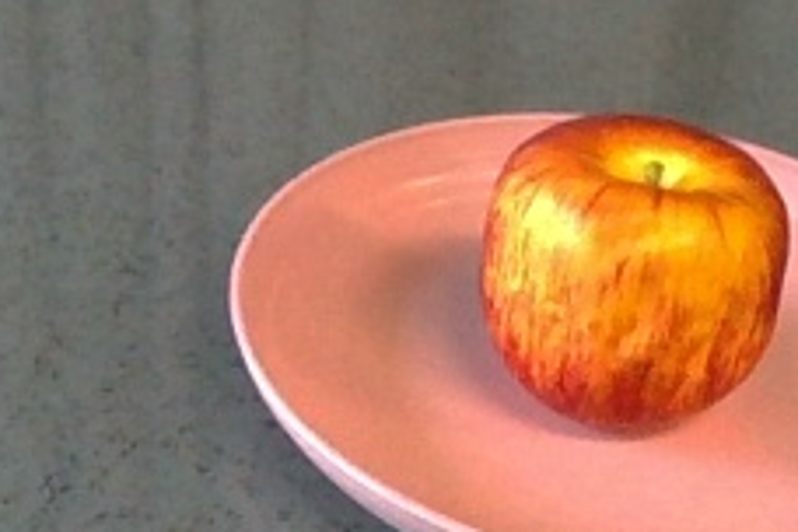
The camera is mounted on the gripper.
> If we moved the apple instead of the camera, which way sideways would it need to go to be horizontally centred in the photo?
left
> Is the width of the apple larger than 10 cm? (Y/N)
N
